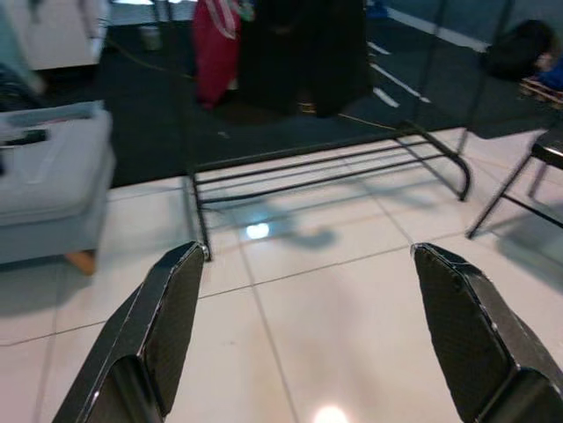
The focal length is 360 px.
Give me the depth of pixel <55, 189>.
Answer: I'd say 82.9 centimetres.
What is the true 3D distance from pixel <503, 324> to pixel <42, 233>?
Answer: ~101.5 centimetres
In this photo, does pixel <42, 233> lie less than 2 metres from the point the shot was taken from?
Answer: yes
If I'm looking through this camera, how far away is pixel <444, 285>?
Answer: 9.2 centimetres or so.
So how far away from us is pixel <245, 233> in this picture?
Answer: Pixel <245, 233> sits about 114.3 centimetres away.
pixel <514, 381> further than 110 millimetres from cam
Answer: no
